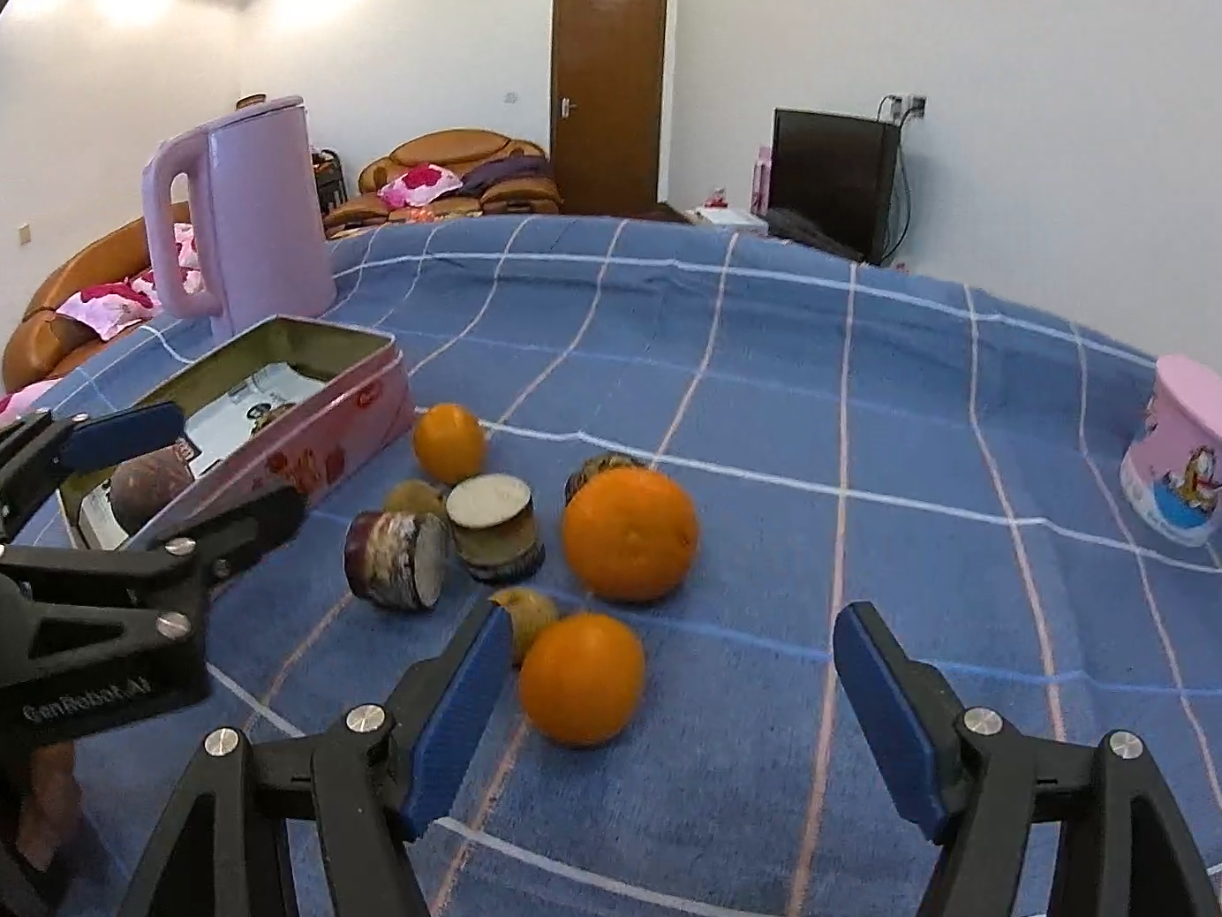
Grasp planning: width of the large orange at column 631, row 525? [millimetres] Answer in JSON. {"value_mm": 46}
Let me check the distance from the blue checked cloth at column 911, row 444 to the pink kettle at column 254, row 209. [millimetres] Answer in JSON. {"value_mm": 523}
